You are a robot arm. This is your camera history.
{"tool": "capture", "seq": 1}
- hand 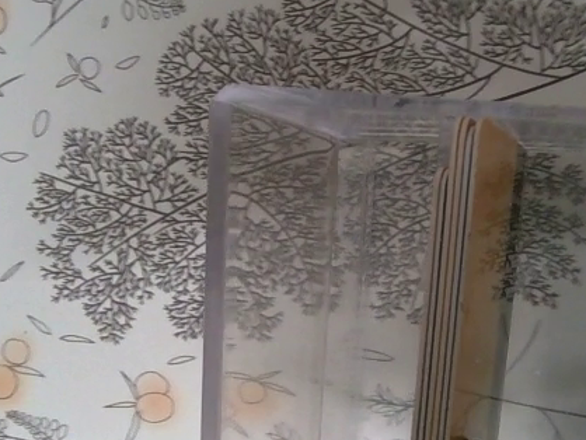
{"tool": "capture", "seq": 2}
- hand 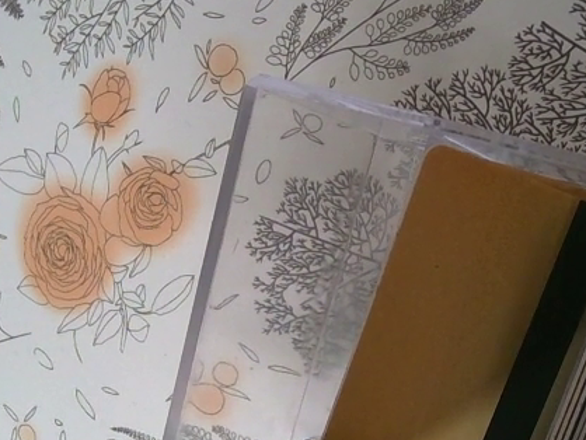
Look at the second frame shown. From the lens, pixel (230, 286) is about 17 cm away.
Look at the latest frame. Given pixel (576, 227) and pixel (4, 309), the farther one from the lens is pixel (4, 309).
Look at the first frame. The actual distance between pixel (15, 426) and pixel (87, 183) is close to 8 cm.
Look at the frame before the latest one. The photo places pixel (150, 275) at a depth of 15 cm.
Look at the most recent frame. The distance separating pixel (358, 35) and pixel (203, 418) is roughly 13 cm.
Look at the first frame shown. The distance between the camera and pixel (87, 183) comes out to 15 cm.
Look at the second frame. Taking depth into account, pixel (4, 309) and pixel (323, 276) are 13 cm apart.
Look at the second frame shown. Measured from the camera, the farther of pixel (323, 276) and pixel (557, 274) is pixel (323, 276).
